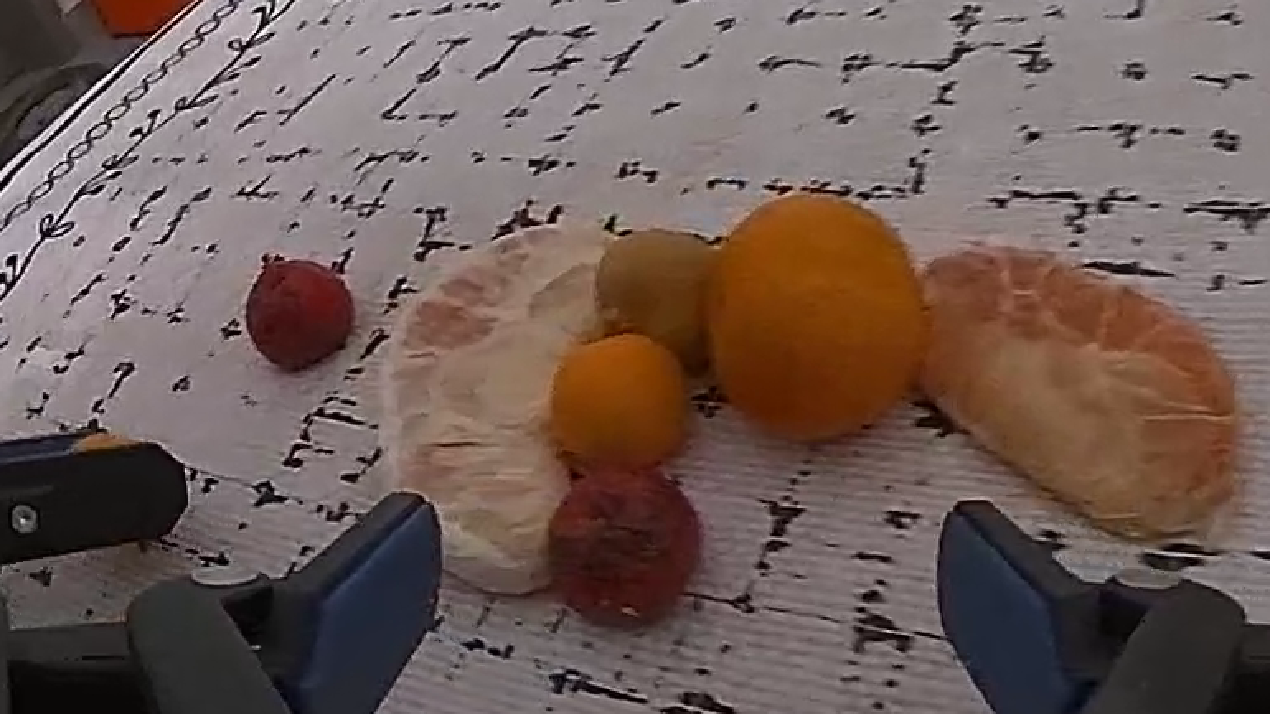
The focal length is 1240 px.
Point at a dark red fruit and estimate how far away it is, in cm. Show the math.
Position in the image: (624, 543)
Opposite edges: (550, 548), (703, 548)
Span in pixels = 703 − 550 = 153 px
Real span ≈ 2.4 cm
Depth = focal length × real span ÷ span in pixels = 1240 × 2.4 ÷ 153 = 19.5 cm
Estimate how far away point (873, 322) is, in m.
0.196
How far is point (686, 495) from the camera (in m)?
0.212
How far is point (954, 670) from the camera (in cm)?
17.1
